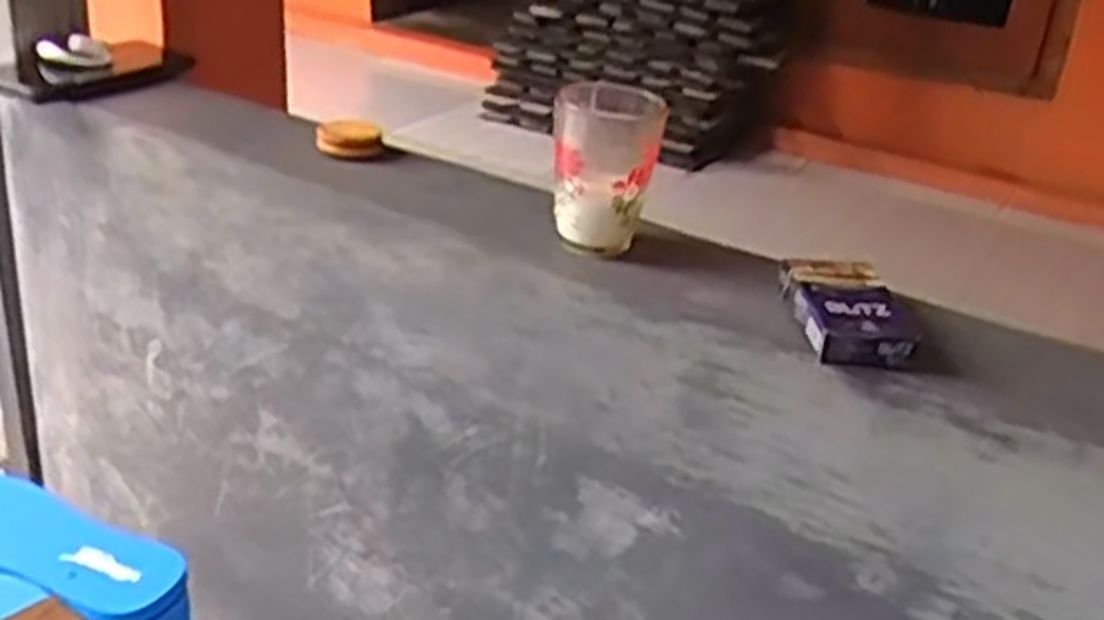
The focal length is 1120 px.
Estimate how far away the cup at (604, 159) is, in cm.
70.2
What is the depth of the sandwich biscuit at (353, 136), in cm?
81.9
